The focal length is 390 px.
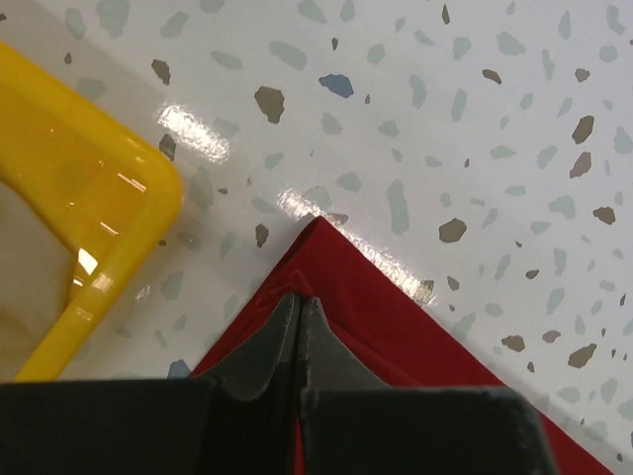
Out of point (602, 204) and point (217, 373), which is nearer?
point (217, 373)

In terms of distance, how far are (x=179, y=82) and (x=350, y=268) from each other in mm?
134

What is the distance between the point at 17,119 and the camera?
179 mm

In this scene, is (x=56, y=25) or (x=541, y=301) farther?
(x=541, y=301)

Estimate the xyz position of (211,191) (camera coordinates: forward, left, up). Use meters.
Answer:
(0.204, 0.059, 0.026)

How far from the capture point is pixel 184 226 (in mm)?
203

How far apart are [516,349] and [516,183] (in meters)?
0.110

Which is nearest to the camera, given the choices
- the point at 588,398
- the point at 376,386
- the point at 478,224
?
the point at 376,386

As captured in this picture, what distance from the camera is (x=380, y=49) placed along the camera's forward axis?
21.4 cm

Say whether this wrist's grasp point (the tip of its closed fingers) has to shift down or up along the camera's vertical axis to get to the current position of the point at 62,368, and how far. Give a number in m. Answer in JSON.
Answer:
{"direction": "down", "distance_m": 0.023}

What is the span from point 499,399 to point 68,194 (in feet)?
0.691

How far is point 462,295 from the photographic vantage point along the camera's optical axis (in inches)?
9.56

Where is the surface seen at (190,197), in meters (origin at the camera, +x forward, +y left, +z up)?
(0.202, 0.070, 0.023)

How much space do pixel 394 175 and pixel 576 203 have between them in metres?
0.131

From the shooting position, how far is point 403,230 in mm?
229

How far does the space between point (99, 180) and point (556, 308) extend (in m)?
0.288

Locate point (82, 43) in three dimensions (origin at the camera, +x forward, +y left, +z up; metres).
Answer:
(0.183, 0.115, 0.095)

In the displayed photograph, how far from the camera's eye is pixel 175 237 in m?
0.202

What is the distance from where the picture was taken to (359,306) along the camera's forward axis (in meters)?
0.228

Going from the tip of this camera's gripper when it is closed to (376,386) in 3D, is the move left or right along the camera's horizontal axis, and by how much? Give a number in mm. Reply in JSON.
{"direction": "right", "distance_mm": 18}

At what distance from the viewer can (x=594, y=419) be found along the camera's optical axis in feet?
0.913

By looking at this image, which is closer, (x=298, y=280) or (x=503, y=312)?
(x=298, y=280)

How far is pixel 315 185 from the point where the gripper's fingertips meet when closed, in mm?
87

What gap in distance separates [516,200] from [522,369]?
4.52 inches

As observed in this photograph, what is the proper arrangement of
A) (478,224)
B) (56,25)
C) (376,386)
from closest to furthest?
(376,386) < (56,25) < (478,224)

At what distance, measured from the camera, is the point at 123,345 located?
7.99 inches

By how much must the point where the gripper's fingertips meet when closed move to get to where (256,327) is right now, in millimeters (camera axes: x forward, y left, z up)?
(64, 28, -23)
